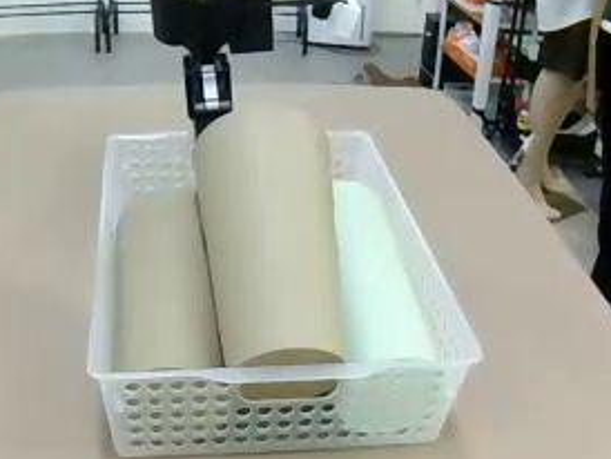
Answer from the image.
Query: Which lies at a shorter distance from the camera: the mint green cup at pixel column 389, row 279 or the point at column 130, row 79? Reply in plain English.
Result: The mint green cup at pixel column 389, row 279 and the point at column 130, row 79 differ in depth, and the closer of them is the mint green cup at pixel column 389, row 279.
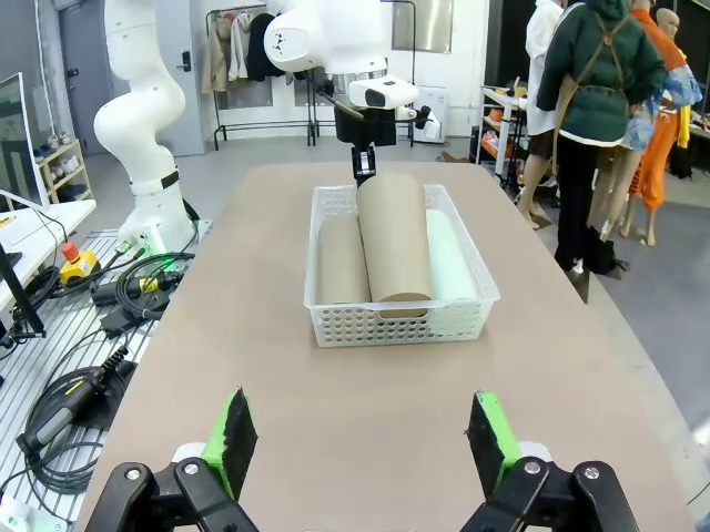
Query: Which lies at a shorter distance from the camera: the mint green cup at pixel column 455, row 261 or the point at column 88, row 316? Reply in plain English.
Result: The mint green cup at pixel column 455, row 261 and the point at column 88, row 316 differ in depth, and the closer of them is the mint green cup at pixel column 455, row 261.
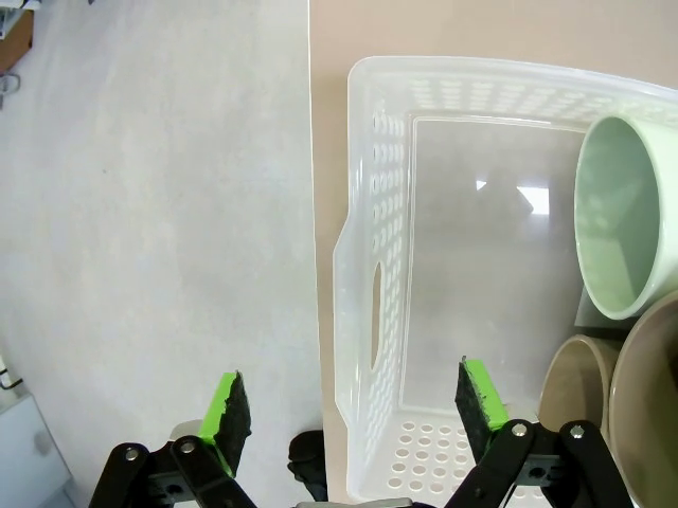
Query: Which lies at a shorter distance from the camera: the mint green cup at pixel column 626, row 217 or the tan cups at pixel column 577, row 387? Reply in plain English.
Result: The mint green cup at pixel column 626, row 217 and the tan cups at pixel column 577, row 387 differ in depth, and the closer of them is the mint green cup.
